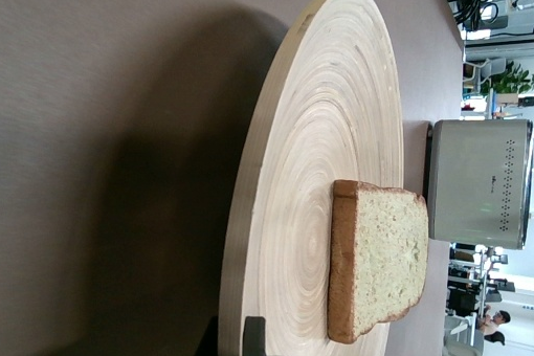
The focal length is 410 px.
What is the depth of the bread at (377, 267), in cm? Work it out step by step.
Physical span ≈ 10.8 cm
Edge pixels: (375, 325), (381, 187)
Span in the image = √((381 − 375)² + (325 − 187)²) = 138 px
Depth = focal length × physical span ÷ span in the image = 410 × 10.8 ÷ 138 = 32.1 cm
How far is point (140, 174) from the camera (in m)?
0.166
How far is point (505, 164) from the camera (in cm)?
72.5
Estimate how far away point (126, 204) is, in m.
0.161
